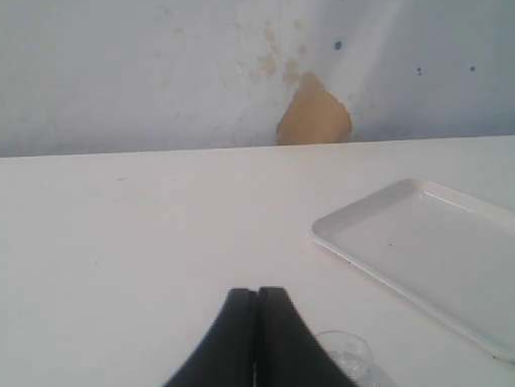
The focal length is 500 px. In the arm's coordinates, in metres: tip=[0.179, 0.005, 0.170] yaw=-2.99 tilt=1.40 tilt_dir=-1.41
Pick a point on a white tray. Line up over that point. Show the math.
White tray: pixel (465, 258)
Where the gripper would land: below the image
Gap right in the image ~ 0.181 m
Gap up in the image ~ 0.269 m
Image right, in the arm's axes = (cos(yaw), sin(yaw)) = (cos(-2.99), sin(-2.99)) = (-0.989, -0.151)
Image up, in the arm's axes = (-sin(yaw), cos(yaw)) = (0.151, -0.989)
Move = gap right * image right + gap up * image up = 0.181 * (-0.989, -0.151) + 0.269 * (0.151, -0.989) = (-0.138, -0.293) m
New position = tip + move = (0.179, 0.005) + (-0.138, -0.293) = (0.041, -0.288) m
Distance to move = sqrt((-0.138)**2 + (-0.293)**2) = 0.324 m
Lined up before the move (within 0.02 m)? 0.324 >= 0.02, so no
